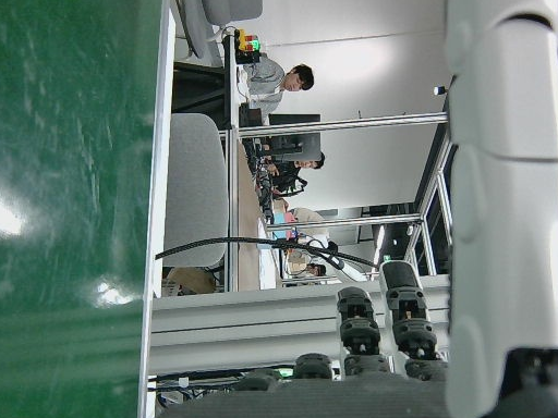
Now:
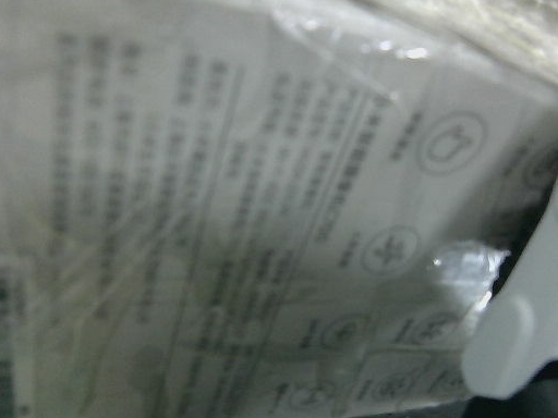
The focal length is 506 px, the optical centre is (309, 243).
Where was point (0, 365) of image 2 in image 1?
out of view
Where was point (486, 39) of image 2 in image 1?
out of view
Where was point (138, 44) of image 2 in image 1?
out of view
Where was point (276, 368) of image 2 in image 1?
out of view
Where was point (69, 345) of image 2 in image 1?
out of view
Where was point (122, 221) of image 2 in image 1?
out of view
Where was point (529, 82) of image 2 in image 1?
out of view
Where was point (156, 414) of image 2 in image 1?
out of view
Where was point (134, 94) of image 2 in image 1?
out of view
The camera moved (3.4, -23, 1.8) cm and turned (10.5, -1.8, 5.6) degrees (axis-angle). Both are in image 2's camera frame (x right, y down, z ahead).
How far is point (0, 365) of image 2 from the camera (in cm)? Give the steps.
Match in image 1: out of view, so can't triangulate
Depth: about 10.5 cm
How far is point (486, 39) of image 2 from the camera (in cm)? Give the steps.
Match in image 1: out of view, so can't triangulate
Depth: about 9.5 cm
